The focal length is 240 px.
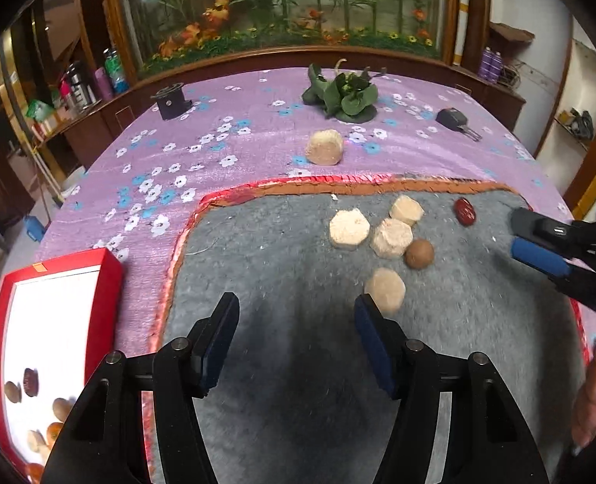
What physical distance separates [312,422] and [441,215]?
20.1cm

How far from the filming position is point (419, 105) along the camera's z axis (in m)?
0.369

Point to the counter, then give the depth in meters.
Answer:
[228, 143], 0.293 meters

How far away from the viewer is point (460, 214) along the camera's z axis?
187mm

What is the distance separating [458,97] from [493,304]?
0.549 meters

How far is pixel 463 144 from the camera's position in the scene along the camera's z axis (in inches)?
11.36

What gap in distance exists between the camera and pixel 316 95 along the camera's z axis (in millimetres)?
331

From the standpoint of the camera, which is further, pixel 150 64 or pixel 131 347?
pixel 150 64

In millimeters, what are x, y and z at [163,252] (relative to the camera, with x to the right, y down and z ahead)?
(-122, 10, 194)

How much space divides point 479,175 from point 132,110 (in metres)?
1.607

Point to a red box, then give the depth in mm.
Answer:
(104, 267), 149 mm

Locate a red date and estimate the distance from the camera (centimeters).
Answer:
(464,211), 18.3 centimeters

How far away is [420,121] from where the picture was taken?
1.072 ft

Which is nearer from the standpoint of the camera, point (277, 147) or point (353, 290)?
point (353, 290)

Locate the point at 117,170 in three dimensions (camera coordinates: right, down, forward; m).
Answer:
(-0.292, -0.117, 0.295)

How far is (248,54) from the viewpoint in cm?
90.7

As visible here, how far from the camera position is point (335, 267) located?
0.566ft

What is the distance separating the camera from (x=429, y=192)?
0.210 metres

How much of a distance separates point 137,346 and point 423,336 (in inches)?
8.26

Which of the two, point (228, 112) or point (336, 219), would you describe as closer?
point (336, 219)

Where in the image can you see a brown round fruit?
[419, 253]

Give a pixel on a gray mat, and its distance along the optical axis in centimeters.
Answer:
[283,267], 17.3 centimeters
